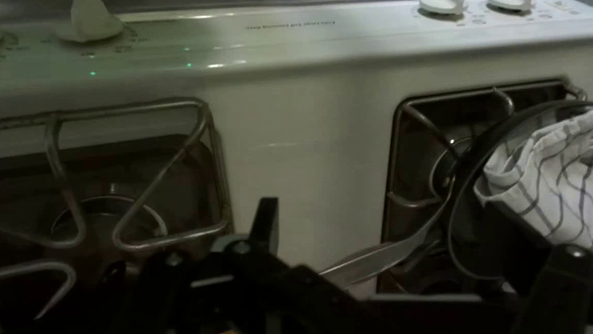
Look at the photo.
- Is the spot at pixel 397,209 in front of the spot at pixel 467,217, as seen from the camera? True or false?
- False
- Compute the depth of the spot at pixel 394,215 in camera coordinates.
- Maybe 0.438m.
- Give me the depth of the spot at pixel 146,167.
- The camera is 0.322m from the spot at pixel 146,167.
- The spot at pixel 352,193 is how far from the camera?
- 0.403m, roughly.
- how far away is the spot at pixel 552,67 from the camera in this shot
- It's about 0.396m away.
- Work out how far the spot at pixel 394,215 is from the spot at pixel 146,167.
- My estimate is 0.273m.
